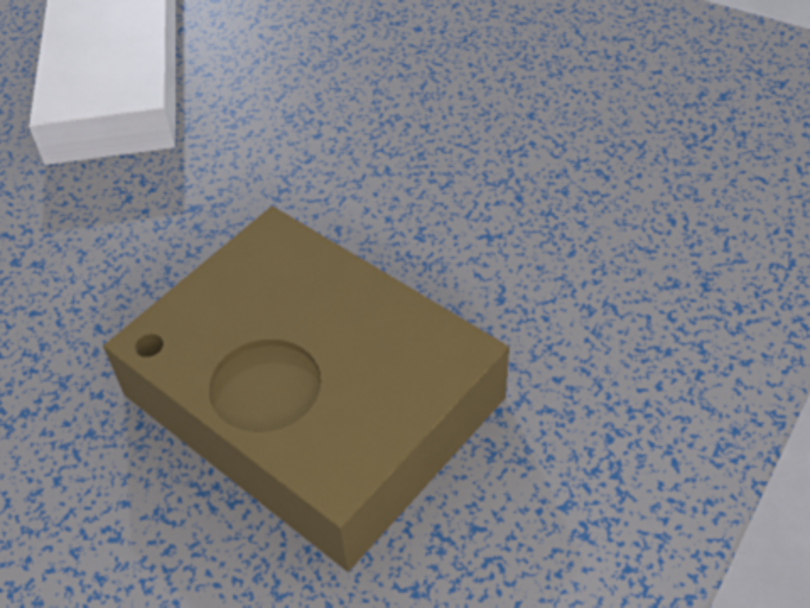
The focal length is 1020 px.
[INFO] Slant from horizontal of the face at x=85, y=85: 0 degrees
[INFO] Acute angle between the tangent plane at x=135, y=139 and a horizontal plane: 90 degrees
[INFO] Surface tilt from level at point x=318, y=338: 0 degrees
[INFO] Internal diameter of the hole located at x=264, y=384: 5 cm
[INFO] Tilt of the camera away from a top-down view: 39 degrees
